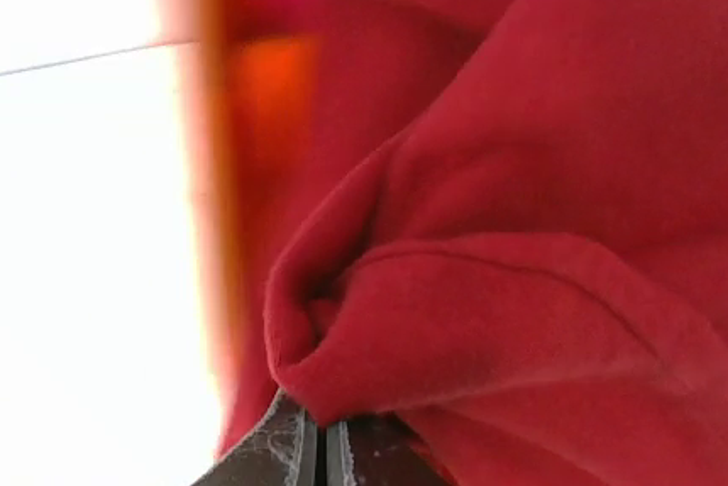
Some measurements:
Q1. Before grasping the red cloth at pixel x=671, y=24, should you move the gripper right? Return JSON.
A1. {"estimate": true}

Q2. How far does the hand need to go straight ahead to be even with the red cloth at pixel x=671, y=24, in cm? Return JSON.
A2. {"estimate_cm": 8.7}

